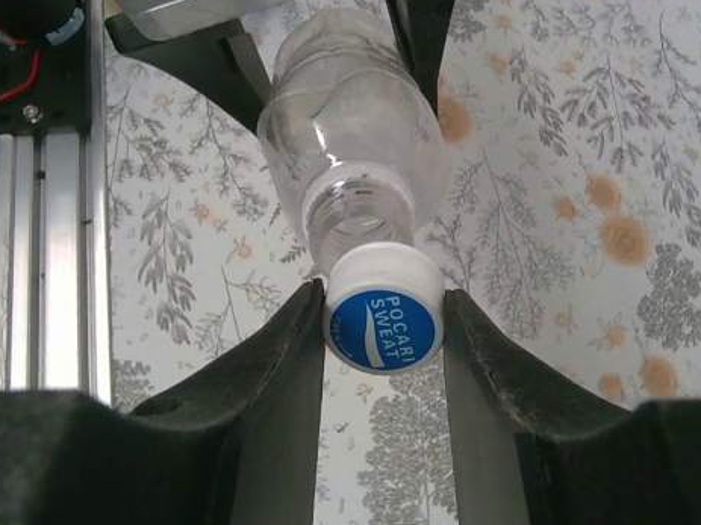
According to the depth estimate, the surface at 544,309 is 16.9 in from the camera.
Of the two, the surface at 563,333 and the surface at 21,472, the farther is the surface at 563,333.
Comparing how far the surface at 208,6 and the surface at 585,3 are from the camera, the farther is the surface at 585,3.
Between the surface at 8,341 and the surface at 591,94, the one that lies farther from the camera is the surface at 591,94.
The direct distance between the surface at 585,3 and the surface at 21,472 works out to 23.5 in.
